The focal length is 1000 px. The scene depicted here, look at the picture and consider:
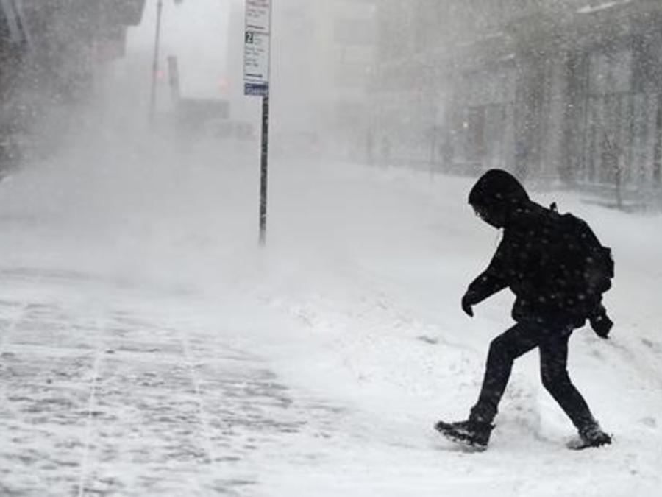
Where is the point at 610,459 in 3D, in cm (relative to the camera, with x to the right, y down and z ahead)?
(153, 115, 546)

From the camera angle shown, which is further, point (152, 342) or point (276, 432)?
point (152, 342)

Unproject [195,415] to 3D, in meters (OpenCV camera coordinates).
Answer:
(-0.81, 1.00, 5.97)

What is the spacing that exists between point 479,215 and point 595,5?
77.5 feet

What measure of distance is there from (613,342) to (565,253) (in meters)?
4.23

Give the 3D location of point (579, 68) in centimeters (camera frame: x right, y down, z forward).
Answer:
(728, -526, 2928)

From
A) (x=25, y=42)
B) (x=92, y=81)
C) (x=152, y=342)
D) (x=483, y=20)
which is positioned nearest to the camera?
(x=152, y=342)

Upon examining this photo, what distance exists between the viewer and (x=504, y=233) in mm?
5571

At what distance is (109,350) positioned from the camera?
298 inches

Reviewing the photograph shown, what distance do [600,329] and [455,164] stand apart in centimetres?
3398

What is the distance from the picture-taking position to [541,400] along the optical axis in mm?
6775

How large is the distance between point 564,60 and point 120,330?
942 inches

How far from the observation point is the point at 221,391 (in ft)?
21.8

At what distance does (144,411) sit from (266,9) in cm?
771

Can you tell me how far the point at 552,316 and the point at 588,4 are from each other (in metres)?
24.1

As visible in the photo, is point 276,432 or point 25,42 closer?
point 276,432

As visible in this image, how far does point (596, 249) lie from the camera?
545 cm

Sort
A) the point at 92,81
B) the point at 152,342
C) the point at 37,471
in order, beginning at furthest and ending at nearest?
the point at 92,81 → the point at 152,342 → the point at 37,471

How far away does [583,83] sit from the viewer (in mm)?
28988

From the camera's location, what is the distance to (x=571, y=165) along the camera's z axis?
2947cm

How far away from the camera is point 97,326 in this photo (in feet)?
27.9

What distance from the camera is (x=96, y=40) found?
48058mm
